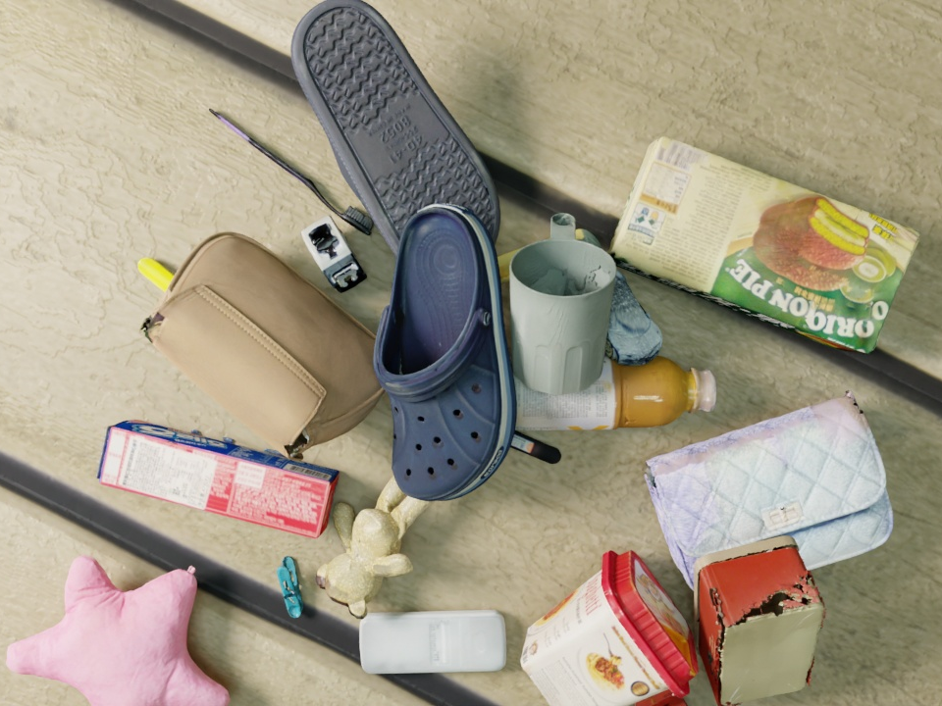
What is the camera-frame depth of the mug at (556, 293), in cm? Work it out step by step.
Edge pixels: (561, 213), (561, 395)
Real size across the view ≈ 15.2 cm
Size in pixels = 395 - 213 = 182 px
Focal length ≈ 900 px
Depth = focal length * real size / size in pixels = 900 * 15.2 / 182 = 75.2 cm
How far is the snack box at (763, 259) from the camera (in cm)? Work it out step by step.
Edge pixels: (629, 196), (895, 296)
Real size across the view ≈ 24.9 cm
Size in pixels = sqrt((895 - 629)^2 + (296 - 196)^2) = 284 px
Depth = focal length * real size / size in pixels = 900 * 24.9 / 284 = 78.9 cm
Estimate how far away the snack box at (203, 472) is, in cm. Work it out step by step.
Edge pixels: (103, 446), (331, 505)
Real size across the view ≈ 21.4 cm
Size in pixels = sqrt((331 - 103)^2 + (505 - 446)^2) = 236 px
Depth = focal length * real size / size in pixels = 900 * 21.4 / 236 = 81.6 cm
